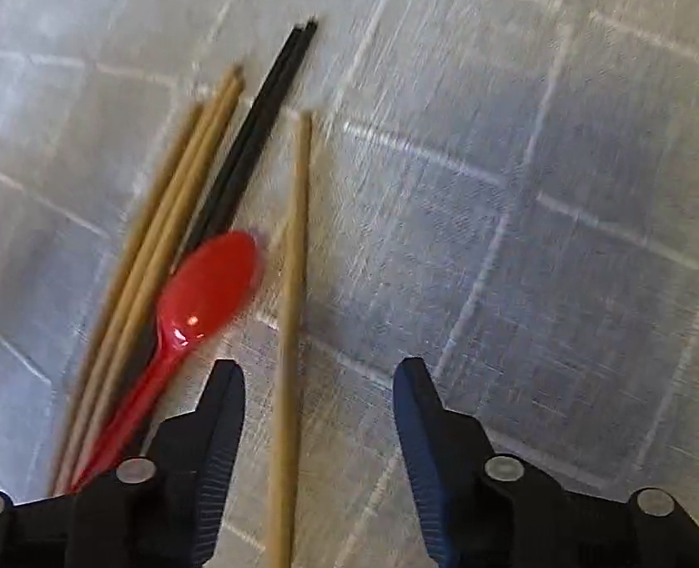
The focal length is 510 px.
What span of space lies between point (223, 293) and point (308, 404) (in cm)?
4.6

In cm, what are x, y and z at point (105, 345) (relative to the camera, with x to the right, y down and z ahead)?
(-9.9, 2.7, 19.2)

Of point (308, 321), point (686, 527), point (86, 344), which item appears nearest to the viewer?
point (686, 527)

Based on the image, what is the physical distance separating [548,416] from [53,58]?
0.293m

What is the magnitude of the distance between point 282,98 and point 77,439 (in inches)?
6.47

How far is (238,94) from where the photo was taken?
0.190 meters

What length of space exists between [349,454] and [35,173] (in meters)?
0.203

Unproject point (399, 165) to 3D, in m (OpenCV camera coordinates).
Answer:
(0.017, -0.039, 0.167)

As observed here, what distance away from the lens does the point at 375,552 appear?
152 millimetres

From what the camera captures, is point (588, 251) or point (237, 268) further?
point (237, 268)

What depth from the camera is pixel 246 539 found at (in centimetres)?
16.5

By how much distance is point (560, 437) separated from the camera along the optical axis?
0.463 ft

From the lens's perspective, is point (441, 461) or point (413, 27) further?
point (413, 27)

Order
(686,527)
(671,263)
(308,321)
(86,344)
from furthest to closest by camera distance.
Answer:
(86,344)
(308,321)
(671,263)
(686,527)

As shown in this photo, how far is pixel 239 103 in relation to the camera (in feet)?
0.621

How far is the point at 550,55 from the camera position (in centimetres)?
15.5

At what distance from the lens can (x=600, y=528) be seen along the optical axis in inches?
2.80

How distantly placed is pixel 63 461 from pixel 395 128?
0.195 metres

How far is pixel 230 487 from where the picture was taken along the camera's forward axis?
0.555ft

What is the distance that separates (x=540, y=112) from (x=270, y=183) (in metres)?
0.097

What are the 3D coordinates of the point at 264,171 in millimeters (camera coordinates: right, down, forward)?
(-31, -41, 182)

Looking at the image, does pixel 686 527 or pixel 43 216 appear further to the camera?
pixel 43 216

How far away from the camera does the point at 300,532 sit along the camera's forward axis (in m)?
0.160
